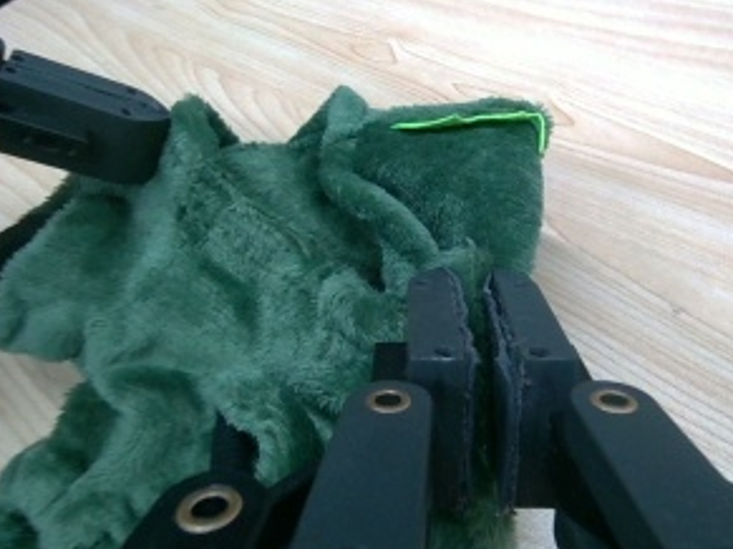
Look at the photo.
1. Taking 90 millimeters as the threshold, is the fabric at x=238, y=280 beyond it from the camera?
Yep
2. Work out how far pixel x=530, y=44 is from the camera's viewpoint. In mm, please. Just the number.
260
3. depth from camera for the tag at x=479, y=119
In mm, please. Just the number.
138
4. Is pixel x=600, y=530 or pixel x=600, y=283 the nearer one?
pixel x=600, y=530
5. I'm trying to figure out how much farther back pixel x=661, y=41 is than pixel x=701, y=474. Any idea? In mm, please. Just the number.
185
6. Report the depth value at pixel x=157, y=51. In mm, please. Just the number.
337
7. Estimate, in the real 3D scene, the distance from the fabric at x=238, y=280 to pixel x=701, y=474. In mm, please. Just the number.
117
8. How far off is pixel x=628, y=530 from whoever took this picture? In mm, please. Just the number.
51
